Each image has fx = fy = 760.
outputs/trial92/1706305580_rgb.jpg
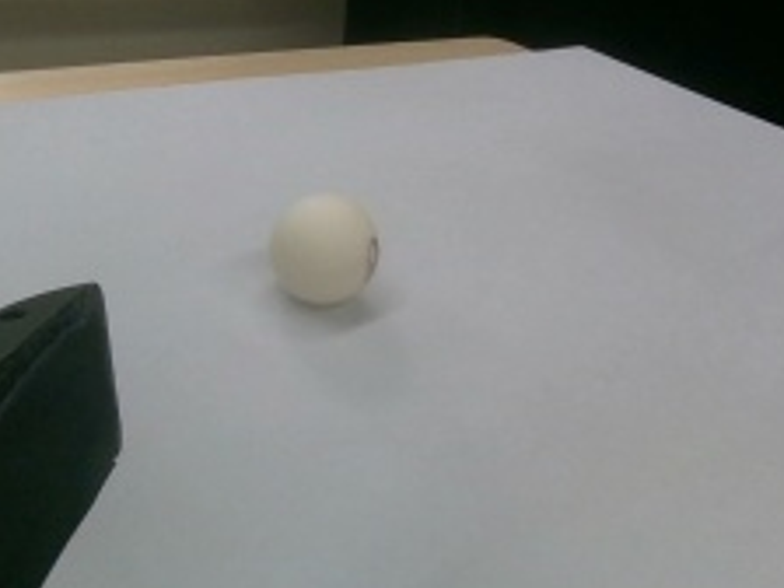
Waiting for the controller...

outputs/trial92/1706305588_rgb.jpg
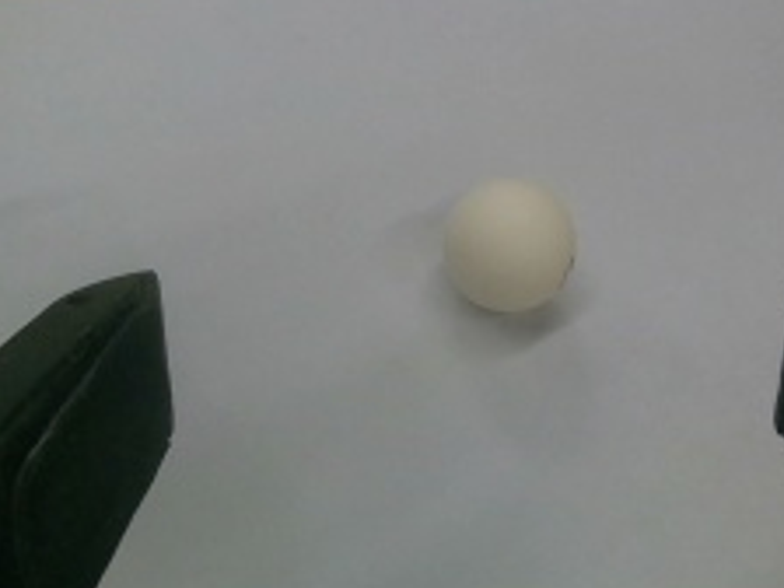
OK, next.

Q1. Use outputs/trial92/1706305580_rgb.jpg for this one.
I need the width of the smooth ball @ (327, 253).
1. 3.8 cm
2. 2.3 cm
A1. 1

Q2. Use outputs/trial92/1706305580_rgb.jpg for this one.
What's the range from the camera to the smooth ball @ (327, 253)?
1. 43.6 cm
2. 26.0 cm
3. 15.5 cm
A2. 2

